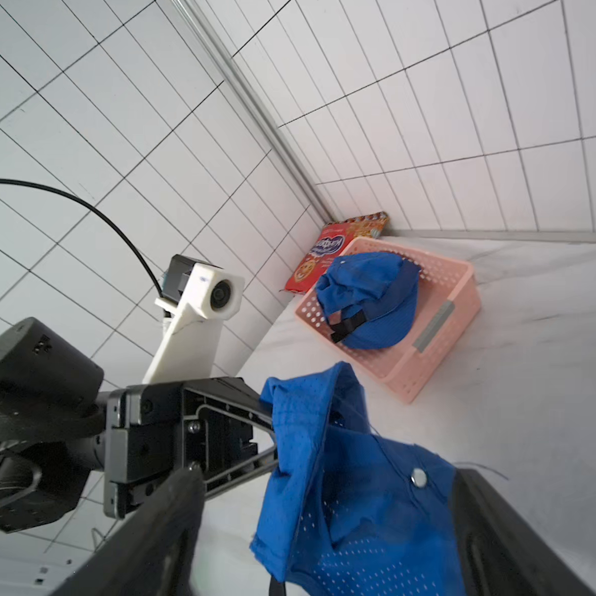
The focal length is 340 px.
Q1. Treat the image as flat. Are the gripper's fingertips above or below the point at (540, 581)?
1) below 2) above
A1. 2

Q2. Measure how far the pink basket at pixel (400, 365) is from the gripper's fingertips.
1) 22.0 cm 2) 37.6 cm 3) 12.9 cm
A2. 2

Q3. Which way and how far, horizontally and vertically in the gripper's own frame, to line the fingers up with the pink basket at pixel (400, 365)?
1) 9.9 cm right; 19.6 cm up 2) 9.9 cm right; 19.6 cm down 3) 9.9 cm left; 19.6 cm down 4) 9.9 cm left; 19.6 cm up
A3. 2

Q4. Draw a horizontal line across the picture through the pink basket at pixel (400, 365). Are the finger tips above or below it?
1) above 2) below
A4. 2

